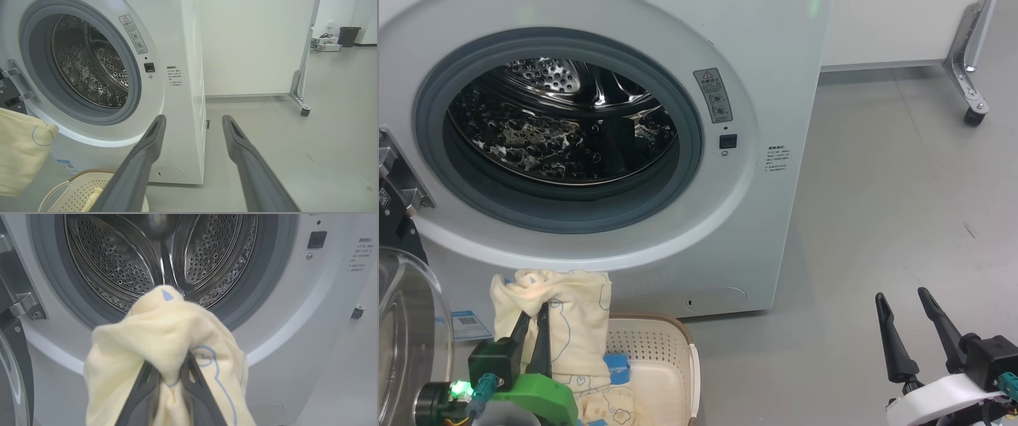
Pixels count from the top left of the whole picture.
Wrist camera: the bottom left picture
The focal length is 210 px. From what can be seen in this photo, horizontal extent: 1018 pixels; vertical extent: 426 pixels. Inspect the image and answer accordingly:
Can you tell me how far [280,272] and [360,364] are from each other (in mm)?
703

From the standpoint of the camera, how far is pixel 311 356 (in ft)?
1.325

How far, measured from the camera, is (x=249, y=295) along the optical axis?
1.095 feet

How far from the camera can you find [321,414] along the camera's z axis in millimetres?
599

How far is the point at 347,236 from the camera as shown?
11.66 inches

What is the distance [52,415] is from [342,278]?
55.5 cm

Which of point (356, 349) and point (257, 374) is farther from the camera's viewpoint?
point (356, 349)

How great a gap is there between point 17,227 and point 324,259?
410mm

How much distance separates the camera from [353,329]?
96.2 centimetres

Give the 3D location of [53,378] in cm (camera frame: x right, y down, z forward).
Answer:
(-23.2, 10.1, 32.3)

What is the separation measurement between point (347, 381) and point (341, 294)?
1.729 feet

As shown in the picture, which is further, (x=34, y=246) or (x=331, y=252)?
(x=331, y=252)

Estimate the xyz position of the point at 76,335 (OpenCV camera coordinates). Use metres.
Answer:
(-0.181, 0.026, 0.314)

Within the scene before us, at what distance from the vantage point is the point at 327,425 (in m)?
0.571

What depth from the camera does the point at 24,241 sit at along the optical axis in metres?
0.238

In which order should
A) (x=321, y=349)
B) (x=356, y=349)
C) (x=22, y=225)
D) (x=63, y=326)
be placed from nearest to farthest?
(x=22, y=225) → (x=63, y=326) → (x=321, y=349) → (x=356, y=349)

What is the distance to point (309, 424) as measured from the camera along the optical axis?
1.872 ft
